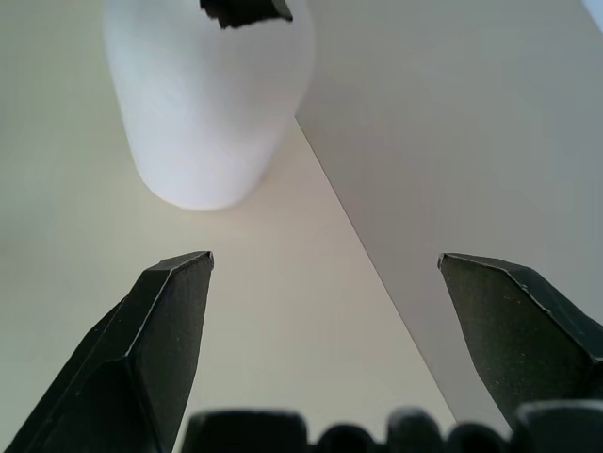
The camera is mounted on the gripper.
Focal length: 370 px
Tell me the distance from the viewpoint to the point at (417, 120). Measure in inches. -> ~13.2 in
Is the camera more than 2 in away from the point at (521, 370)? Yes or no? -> Yes
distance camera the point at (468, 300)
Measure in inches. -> ~3.6 in
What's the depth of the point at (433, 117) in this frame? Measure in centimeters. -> ~34.0 cm
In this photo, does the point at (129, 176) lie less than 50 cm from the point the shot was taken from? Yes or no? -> Yes
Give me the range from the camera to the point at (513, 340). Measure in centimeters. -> ~7.4 cm
